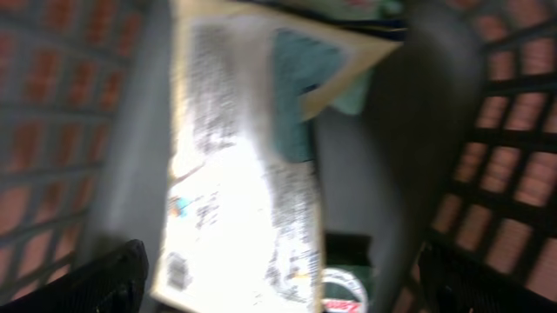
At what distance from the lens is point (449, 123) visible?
7.73 inches

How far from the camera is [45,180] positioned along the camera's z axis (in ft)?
0.525

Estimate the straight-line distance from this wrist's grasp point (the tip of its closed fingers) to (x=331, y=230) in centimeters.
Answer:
12.3

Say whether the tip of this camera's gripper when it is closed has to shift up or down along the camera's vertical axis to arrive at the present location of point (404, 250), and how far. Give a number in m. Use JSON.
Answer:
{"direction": "down", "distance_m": 0.034}

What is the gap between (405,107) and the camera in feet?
0.644

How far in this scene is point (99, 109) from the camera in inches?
7.10

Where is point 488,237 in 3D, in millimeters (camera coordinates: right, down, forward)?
(109, 42, 146)

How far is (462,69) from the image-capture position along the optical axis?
0.620 feet

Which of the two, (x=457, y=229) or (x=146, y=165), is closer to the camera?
(x=457, y=229)

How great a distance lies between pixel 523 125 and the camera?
14.6cm

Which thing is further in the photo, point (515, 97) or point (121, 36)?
point (121, 36)

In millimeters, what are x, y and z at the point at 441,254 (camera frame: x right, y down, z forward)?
(47, 28, 81)

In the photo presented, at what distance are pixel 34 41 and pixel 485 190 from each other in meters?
0.241

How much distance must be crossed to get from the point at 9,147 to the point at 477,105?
264 mm

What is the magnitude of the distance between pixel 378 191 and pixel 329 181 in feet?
0.118

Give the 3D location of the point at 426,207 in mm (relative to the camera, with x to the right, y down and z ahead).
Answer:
(102, 35, 198)

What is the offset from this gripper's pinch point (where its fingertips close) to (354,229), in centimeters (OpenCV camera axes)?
(5.5, 1.9, 11.3)

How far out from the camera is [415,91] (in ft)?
0.638

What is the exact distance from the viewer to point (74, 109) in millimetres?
162

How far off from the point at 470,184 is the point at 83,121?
0.783 ft

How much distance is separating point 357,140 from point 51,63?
0.599ft

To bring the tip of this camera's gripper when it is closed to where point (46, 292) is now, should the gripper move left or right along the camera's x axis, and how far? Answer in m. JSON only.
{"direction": "left", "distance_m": 0.052}

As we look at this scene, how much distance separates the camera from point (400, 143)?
19.9cm

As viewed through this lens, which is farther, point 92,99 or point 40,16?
point 92,99

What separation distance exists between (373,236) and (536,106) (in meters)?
0.124

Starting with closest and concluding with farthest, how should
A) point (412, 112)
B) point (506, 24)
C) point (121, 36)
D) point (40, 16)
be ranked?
point (40, 16)
point (506, 24)
point (121, 36)
point (412, 112)

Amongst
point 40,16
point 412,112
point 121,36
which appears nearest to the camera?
point 40,16
